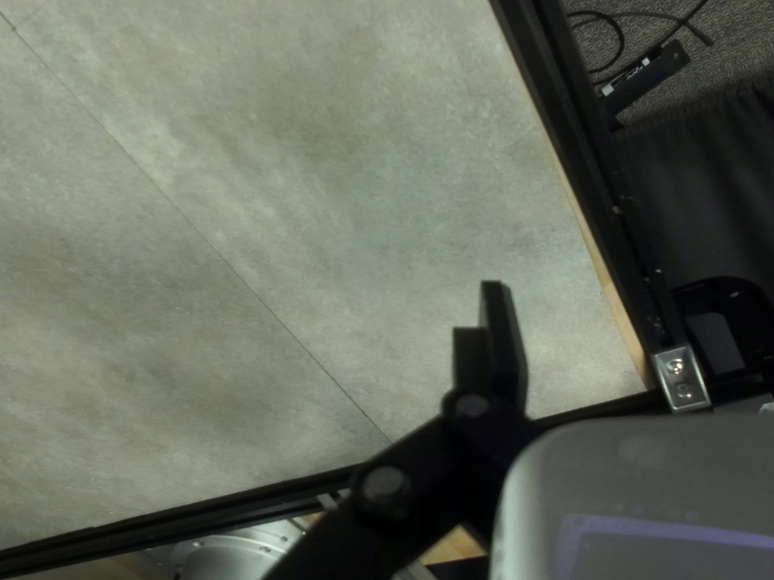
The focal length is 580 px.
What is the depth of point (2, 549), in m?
0.525
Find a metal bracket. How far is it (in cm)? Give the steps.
Position in the image: (676, 367)
Edge pixels: (661, 387), (700, 373)
Size in pixels = √((700 − 661)² + (387 − 373)²) = 41 px
Physical size ≈ 2.0 cm
Depth = focal length × physical size ÷ size in pixels = 580 × 2.0 ÷ 41 = 28.3 cm
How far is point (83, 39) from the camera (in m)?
0.221
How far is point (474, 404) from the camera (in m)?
0.112
